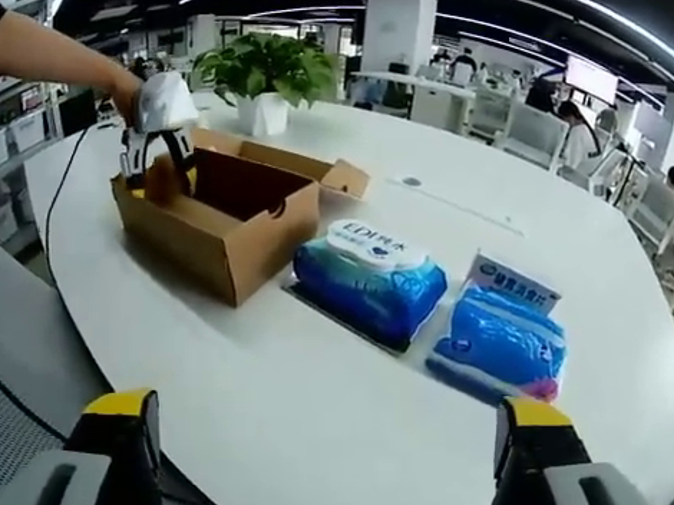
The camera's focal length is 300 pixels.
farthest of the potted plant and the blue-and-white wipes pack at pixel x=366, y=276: The potted plant
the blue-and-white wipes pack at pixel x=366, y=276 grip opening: 9.8cm
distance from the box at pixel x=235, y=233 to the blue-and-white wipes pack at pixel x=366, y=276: 12.6cm
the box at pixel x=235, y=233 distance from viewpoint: 26.5cm
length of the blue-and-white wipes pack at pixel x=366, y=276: 14.2cm
